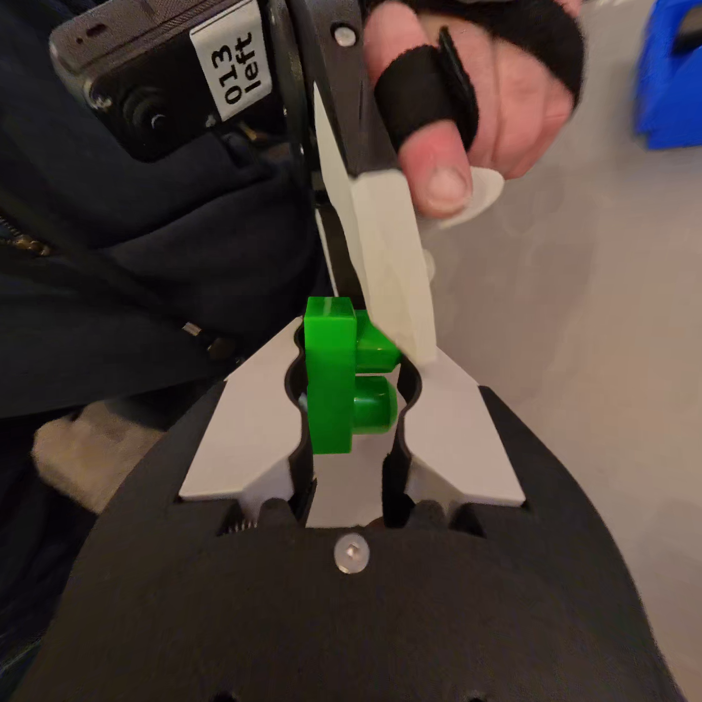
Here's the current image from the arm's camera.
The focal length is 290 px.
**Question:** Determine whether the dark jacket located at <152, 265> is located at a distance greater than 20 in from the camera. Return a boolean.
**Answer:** false

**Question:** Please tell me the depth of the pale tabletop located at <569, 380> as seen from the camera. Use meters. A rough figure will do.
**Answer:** 0.28 m

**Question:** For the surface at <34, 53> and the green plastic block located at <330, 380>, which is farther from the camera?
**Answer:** the surface at <34, 53>

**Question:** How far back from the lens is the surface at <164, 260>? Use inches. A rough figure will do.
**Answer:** 10 in

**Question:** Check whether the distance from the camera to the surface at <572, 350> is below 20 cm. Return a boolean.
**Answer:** false

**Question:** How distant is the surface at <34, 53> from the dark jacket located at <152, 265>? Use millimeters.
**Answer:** 141 mm

